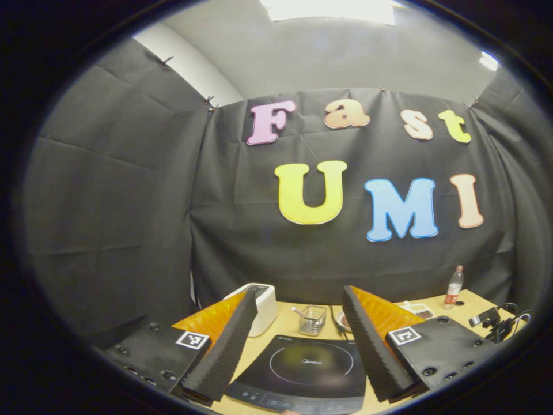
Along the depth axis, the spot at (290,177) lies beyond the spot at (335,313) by 26 centimetres.
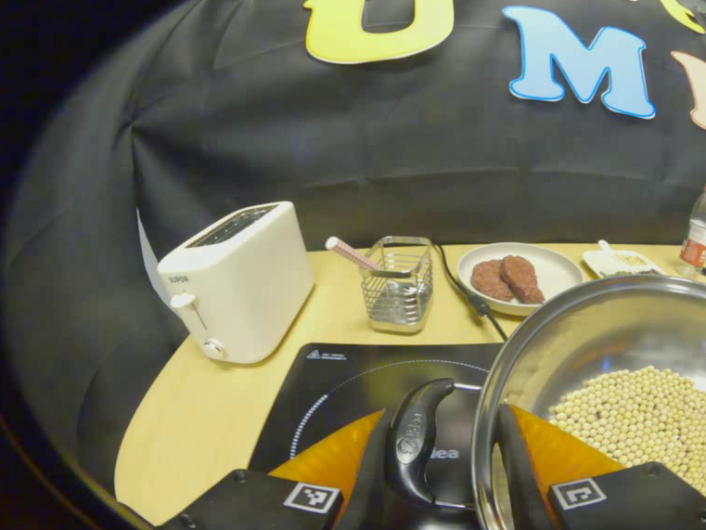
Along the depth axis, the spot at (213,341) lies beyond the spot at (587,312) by 20 centimetres.
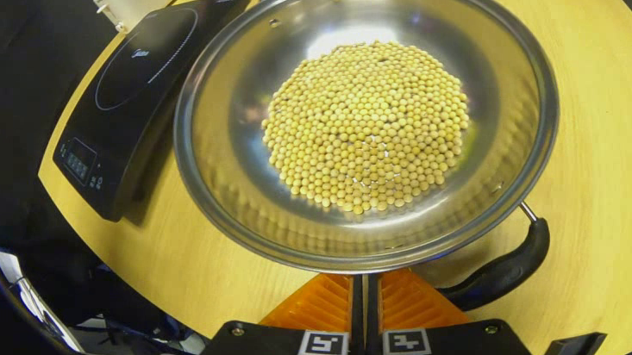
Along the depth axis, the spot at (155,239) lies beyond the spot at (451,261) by 9 centimetres.
